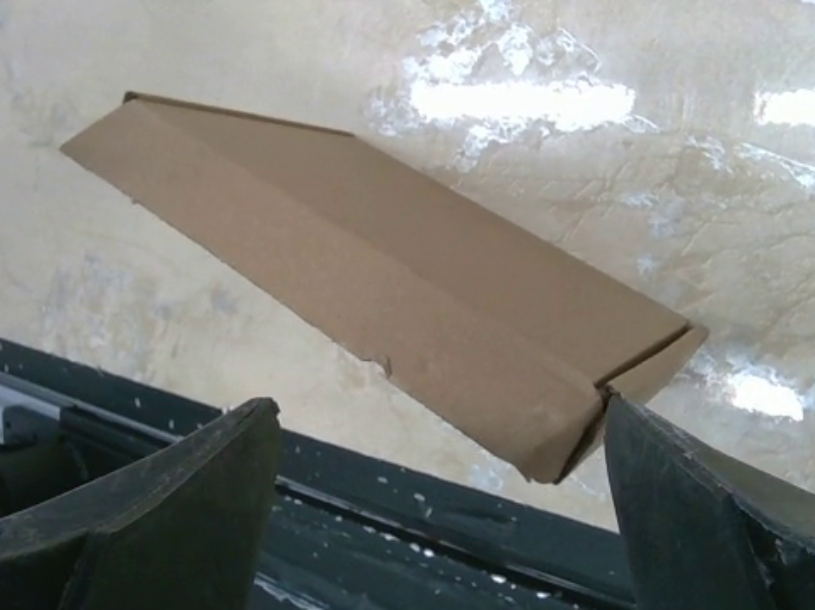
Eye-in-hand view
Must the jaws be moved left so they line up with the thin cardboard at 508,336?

nope

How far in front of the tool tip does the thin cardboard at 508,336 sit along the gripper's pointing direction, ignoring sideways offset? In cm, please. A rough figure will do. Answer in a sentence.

Projected onto the approach axis, the distance from the fingertips to the thin cardboard at 508,336 comes to 3 cm.

